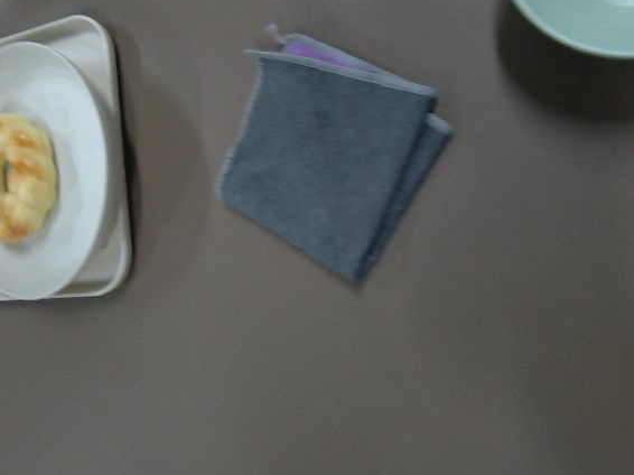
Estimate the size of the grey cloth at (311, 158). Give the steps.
Real span ~ 12.4 cm
Endpoints: (270, 230), (367, 63)
Span in pixels = sqrt((367 - 270)**2 + (230 - 63)**2) = 193 px
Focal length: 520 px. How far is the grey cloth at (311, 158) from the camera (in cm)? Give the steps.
Depth = focal length * real span / span in pixels = 520 * 12.4 / 193 = 33.4 cm
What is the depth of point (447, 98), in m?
0.31
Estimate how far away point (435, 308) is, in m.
0.32
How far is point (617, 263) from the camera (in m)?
0.28
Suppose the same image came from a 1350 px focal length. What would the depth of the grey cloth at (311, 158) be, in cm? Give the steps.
Depth = focal length * real span / span in pixels = 1350 * 12.4 / 193 = 86.7 cm
